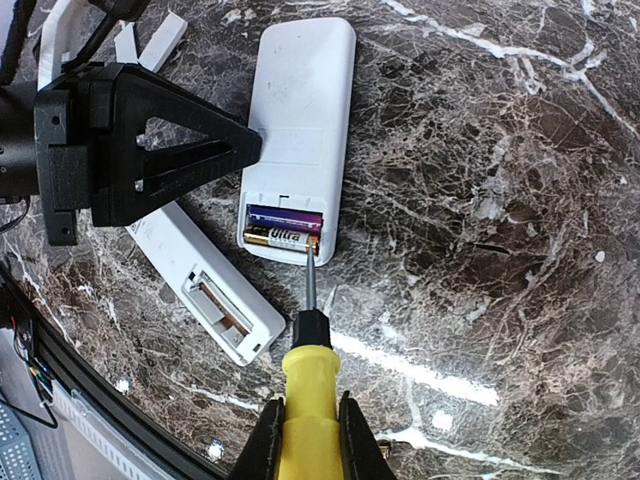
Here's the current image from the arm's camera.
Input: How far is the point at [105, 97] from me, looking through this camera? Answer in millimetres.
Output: 105 millimetres.
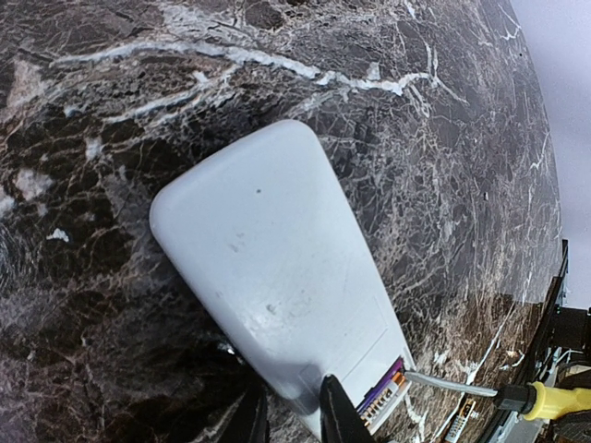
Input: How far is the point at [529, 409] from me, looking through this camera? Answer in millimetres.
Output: 96 millimetres.
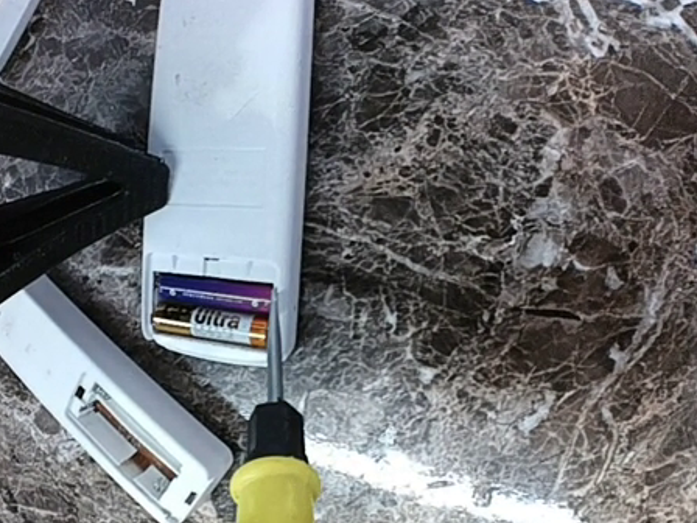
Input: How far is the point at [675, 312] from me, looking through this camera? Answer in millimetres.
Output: 145 millimetres.
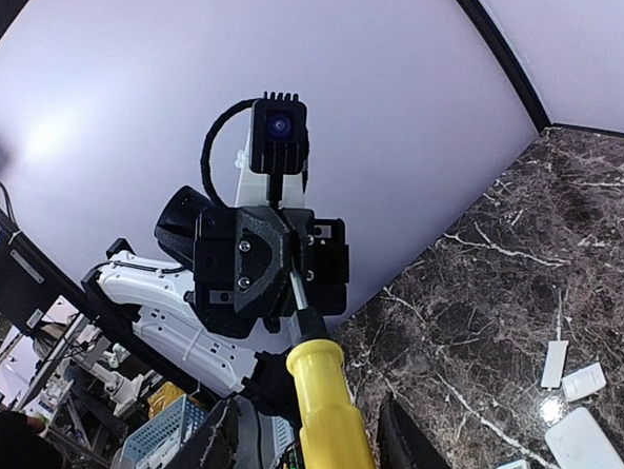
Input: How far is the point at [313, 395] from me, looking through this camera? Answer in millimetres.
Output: 96 millimetres.
